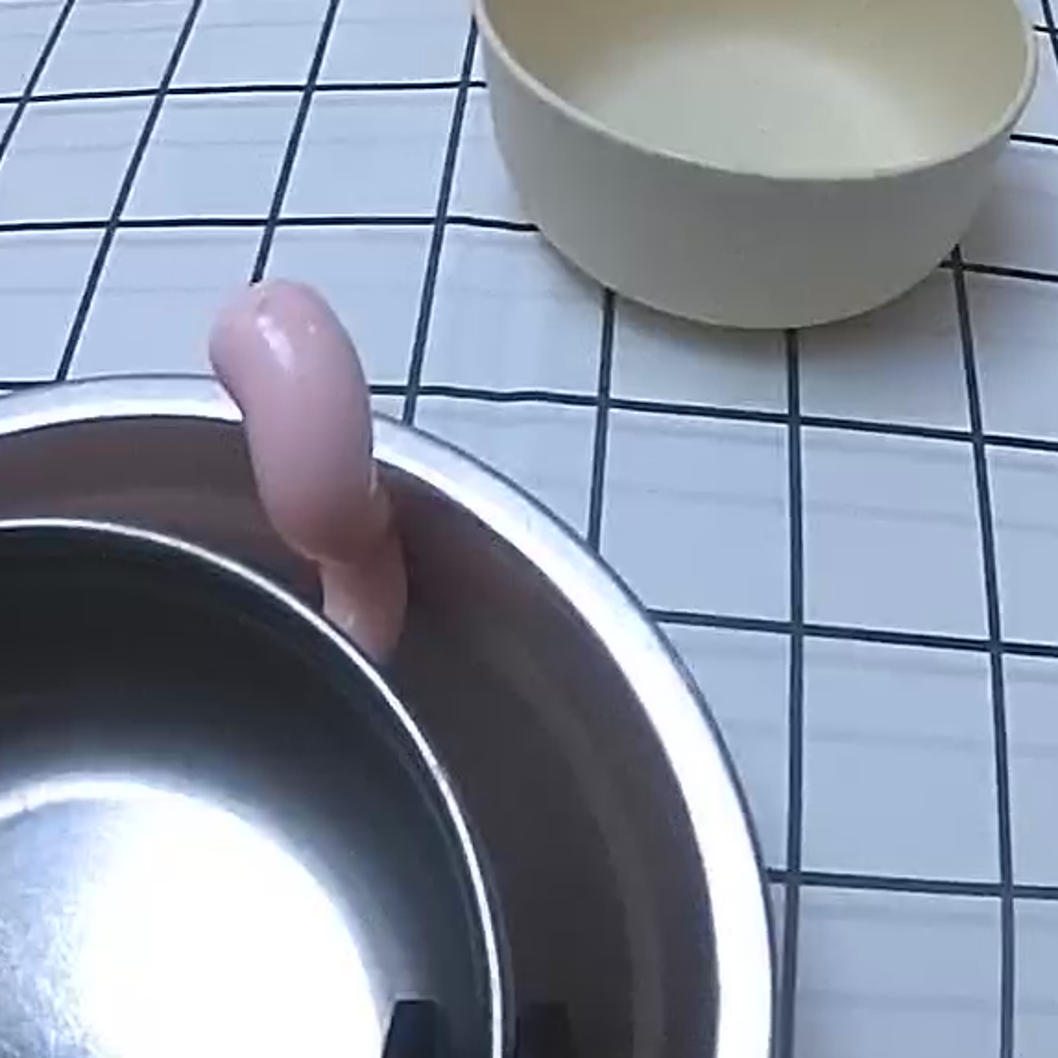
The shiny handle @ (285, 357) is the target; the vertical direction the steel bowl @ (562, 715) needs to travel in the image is up.
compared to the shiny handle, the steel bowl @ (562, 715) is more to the right in this shot.
